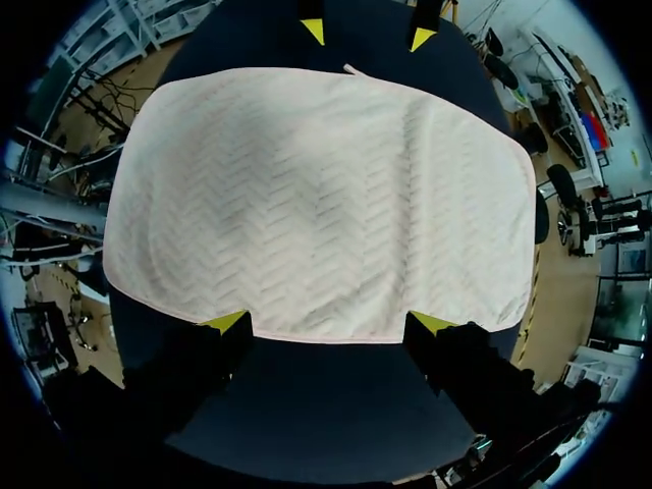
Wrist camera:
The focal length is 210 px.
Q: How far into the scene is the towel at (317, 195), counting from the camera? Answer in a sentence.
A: In this image, the depth of the towel at (317, 195) is roughly 8.9 inches.
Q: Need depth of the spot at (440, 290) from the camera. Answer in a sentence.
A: Seen from the camera, the spot at (440, 290) lies at a depth of 9.0 inches.
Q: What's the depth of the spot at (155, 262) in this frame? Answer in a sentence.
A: Looking through the camera, the spot at (155, 262) is about 7.8 inches away.
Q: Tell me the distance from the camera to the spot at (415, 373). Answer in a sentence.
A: The range from the camera to the spot at (415, 373) is 8.8 inches.
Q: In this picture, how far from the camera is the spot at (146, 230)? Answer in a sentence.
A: The estimated depth of the spot at (146, 230) from the camera is 7.8 inches.
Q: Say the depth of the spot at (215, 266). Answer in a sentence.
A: Looking through the camera, the spot at (215, 266) is about 8.2 inches away.
